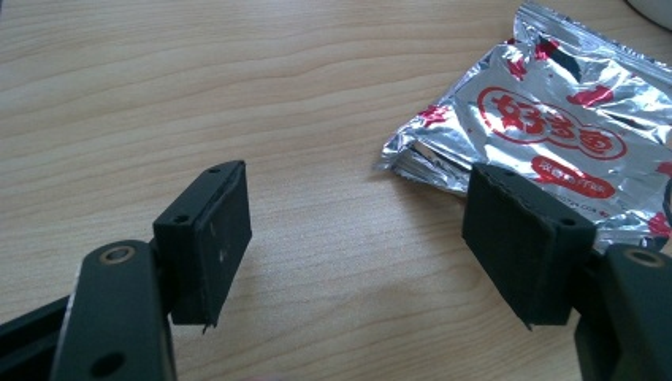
Depth estimate for the packet at pixel (555, 119), please. [meters]

Roughly 0.169 m

Depth estimate for the spot at (274, 251), please. [meters]

Roughly 0.126 m

Depth estimate for the spot at (15, 188), please. [meters]

Roughly 0.123 m

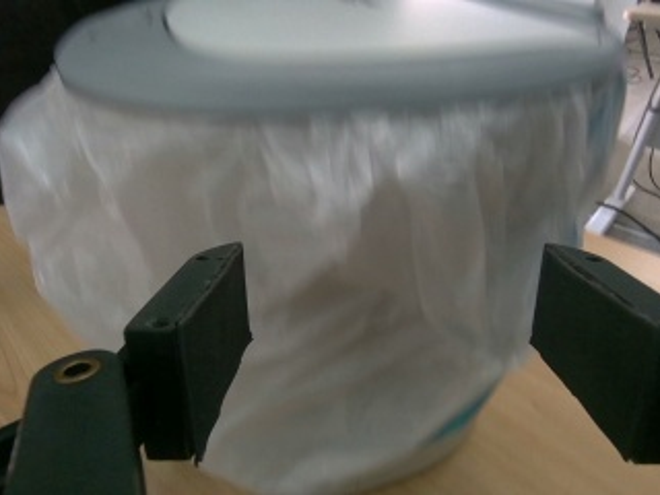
Depth estimate for the plastic bag at pixel (328, 310), please. [meters]

Roughly 0.150 m

Depth estimate for the spot at (566, 196), please. [meters]

Roughly 0.151 m

Depth estimate for the spot at (539, 170), please. [meters]

Roughly 0.137 m

